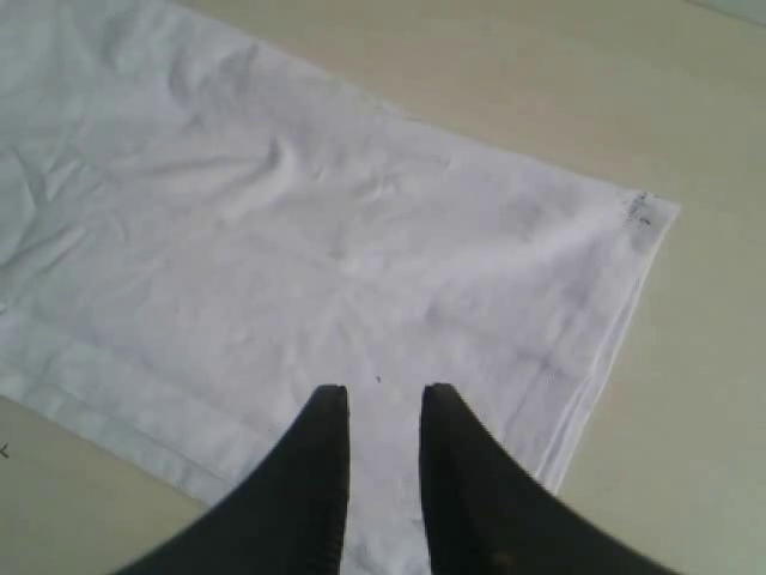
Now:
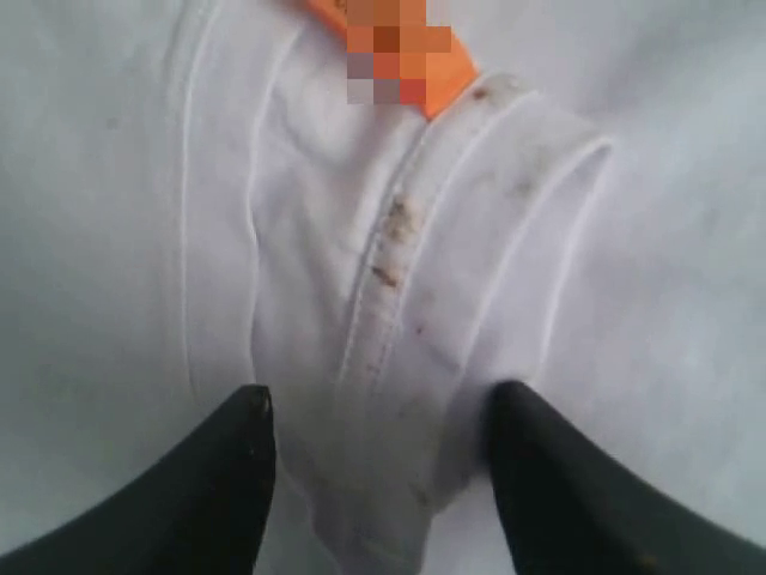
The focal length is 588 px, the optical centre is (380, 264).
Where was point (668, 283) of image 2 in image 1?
[459, 329]
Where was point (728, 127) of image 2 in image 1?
[486, 277]
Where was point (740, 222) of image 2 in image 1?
[485, 311]
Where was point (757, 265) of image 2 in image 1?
[488, 327]
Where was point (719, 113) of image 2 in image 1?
[484, 272]
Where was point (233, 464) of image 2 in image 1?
on the gripper
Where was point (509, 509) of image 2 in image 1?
on the gripper
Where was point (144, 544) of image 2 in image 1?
on the gripper
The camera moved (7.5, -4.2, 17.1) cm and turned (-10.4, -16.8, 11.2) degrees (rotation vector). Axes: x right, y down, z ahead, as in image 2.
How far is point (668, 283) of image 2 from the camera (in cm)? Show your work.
Match in image 1: (459, 329)
Lens distortion: small
Without the rotation = (459, 329) rotated by (10.4, 16.8, -11.2) degrees = (648, 187)
Disparity in y = 187 - 283 = -96 px
Pixels from centre = 187 - 264 = -77 px
Depth = (focal length * move down - pixels from centre * move ahead) / disparity = (588 * (-4.2) - (-77) * 17.1) / (-96) = (-2469.6 - (-1316.7)) / (-96) = -1152.9 / (-96) = 12.0 cm
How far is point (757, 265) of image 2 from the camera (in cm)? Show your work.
Match in image 1: (488, 327)
Lens distortion: small
Without the rotation = (488, 327) rotated by (10.4, 16.8, -11.2) degrees = (682, 178)
Disparity in y = 178 - 265 = -87 px
Pixels from centre = 178 - 264 = -86 px
Depth = (focal length * move down - pixels from centre * move ahead) / disparity = (588 * (-4.2) - (-86) * 17.1) / (-87) = (-2469.6 - (-1470.6)) / (-87) = -999 / (-87) = 11.5 cm
